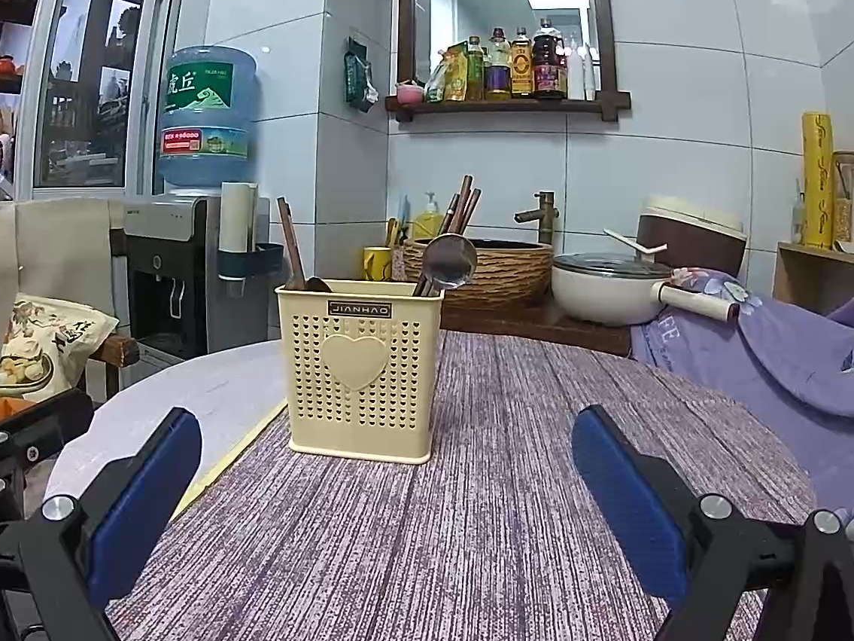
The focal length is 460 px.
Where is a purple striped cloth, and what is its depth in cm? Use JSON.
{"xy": [454, 609], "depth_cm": 21.8}
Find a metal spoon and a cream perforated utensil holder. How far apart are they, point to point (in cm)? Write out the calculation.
Metal spoon: at (450, 255), depth: about 38.7 cm
Cream perforated utensil holder: at (357, 347), depth: about 38.5 cm
Gap across the image: about 10.9 cm
Depth gap = 38.7 - 38.5 = 0.2 cm
Total distance = sqrt(gap across the image^2 + depth gap^2) = sqrt(10.9^2 + 0.2^2) = 10.9 cm
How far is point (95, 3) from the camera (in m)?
1.02
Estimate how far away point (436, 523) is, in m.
0.31
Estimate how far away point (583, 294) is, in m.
0.89
